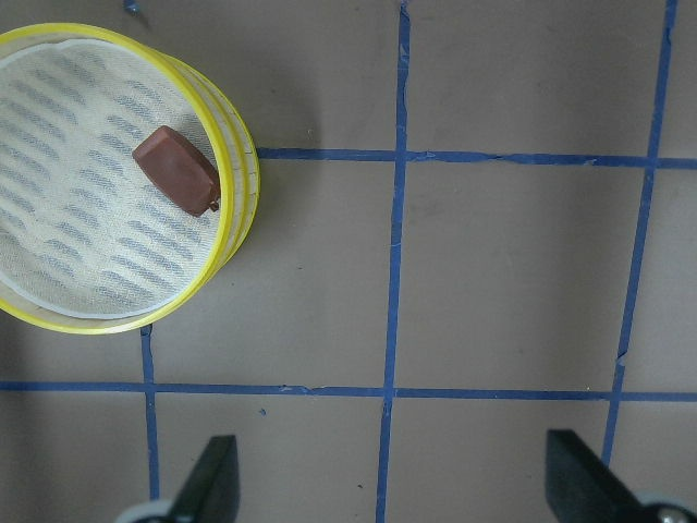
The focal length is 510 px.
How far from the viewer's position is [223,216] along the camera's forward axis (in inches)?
14.25

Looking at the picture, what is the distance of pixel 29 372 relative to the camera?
1.681ft

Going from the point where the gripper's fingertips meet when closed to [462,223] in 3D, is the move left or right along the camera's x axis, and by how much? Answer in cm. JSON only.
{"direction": "right", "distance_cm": 9.4}

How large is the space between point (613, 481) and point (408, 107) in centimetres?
39.4

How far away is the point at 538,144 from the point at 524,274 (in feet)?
0.403

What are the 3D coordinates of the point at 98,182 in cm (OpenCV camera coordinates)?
(-19.4, -6.1, 39.0)

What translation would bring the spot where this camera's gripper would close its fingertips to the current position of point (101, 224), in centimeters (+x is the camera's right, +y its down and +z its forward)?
(-20.7, -8.6, 23.6)

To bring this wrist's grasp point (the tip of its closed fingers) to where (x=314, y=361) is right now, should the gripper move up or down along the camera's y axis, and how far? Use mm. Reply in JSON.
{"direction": "down", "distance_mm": 43}

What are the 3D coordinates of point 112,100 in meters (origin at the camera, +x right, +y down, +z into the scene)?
(-0.178, -0.120, 0.377)

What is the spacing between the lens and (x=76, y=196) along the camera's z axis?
1.285 feet

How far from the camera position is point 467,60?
17.76 inches

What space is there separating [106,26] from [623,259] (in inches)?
20.64

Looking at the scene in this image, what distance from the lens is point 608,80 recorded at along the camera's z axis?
0.455 metres

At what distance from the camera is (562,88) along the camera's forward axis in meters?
0.456

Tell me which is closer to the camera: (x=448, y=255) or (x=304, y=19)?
(x=304, y=19)

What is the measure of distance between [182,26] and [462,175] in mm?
284

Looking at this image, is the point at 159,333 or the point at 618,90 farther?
the point at 159,333

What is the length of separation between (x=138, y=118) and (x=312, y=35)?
0.169 m

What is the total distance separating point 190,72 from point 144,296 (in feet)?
0.595

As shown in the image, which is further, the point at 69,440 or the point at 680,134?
the point at 69,440

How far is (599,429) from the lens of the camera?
1.737 feet

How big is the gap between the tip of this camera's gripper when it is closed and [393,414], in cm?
37.9

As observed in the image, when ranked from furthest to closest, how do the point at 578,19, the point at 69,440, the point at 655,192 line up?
the point at 69,440, the point at 655,192, the point at 578,19

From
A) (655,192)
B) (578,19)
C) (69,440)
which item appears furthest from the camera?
(69,440)

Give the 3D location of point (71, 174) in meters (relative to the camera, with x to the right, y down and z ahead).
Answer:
(-0.215, -0.067, 0.388)

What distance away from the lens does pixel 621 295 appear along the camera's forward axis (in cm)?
49.9

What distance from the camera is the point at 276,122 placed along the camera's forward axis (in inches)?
18.22
